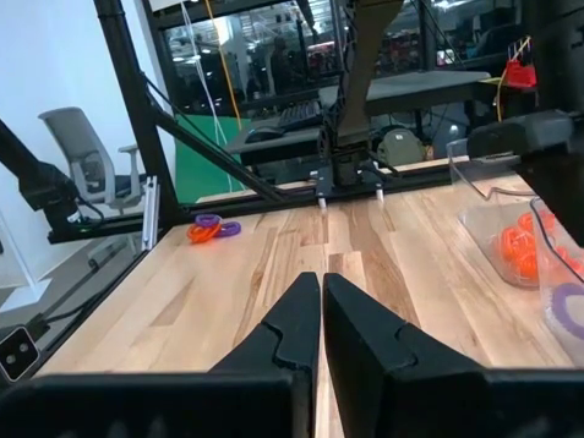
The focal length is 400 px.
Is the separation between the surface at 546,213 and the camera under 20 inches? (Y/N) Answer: Y
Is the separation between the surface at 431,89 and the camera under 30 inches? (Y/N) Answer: N
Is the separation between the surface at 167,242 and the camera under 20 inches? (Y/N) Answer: N
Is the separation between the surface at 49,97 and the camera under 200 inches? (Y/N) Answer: Y
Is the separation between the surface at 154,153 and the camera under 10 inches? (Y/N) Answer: N
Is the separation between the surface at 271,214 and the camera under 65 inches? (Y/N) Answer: Y
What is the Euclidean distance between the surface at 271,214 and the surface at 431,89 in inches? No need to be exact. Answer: approx. 29 inches
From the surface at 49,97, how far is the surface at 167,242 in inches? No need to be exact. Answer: approx. 108 inches
